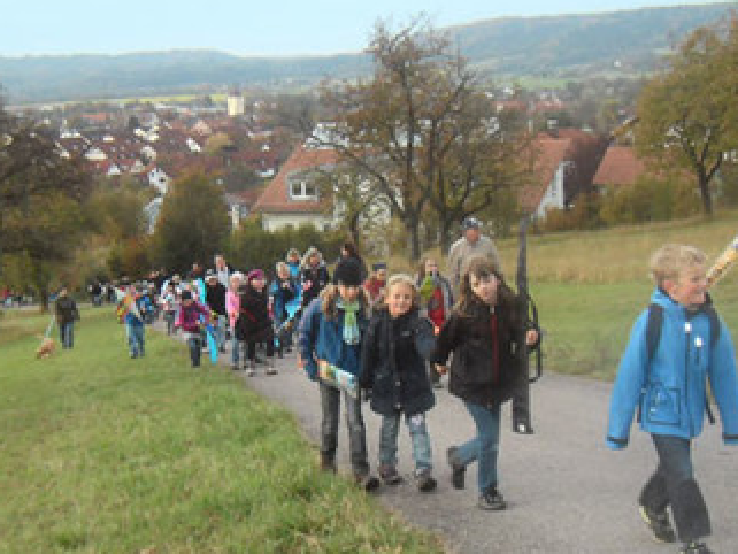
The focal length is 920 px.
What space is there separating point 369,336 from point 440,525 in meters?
1.47

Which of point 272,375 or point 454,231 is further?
point 454,231

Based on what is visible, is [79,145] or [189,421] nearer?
[189,421]

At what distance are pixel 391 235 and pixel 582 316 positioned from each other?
33.9m

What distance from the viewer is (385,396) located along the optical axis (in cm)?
686

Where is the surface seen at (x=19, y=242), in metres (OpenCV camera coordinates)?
(-15.06, -1.48, 39.12)

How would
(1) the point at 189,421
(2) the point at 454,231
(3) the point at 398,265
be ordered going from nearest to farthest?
1. (1) the point at 189,421
2. (3) the point at 398,265
3. (2) the point at 454,231

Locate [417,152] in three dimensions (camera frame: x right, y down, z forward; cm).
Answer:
(205, -534, 3966)

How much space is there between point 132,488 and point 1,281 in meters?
47.3

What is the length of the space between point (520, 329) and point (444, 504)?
1431 mm

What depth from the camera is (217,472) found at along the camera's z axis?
788 cm

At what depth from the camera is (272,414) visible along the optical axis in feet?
33.5

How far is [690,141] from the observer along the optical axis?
54.5m

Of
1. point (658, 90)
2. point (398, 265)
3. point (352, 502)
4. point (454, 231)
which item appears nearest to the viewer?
point (352, 502)

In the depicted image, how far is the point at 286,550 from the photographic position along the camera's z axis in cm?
602

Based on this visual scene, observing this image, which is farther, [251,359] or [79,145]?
[79,145]

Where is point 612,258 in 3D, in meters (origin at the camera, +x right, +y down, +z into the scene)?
(7.52, -0.57, 28.77)

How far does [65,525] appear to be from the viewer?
7.29 metres

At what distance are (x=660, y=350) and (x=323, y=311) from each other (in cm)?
303

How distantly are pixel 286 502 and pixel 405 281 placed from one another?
1844 millimetres

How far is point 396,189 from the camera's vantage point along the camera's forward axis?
138ft

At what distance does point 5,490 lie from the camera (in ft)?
30.3

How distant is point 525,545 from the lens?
579 cm
